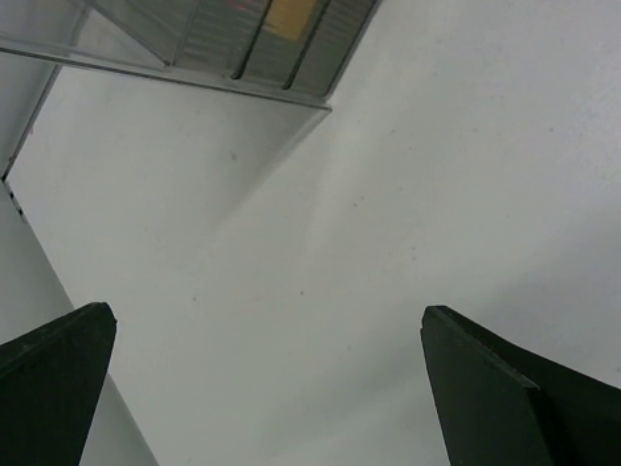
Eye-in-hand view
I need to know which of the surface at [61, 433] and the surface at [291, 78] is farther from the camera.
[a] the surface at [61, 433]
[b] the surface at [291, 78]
[b]
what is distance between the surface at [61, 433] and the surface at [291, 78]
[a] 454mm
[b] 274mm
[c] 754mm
[b]
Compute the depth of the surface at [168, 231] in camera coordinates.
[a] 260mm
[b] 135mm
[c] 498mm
[c]
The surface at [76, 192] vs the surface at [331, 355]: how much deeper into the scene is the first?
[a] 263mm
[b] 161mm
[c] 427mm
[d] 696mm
[b]
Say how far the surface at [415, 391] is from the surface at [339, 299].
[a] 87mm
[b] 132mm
[a]
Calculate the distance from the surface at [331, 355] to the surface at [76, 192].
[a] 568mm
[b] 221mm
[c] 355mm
[c]
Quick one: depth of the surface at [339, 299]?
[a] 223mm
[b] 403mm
[b]
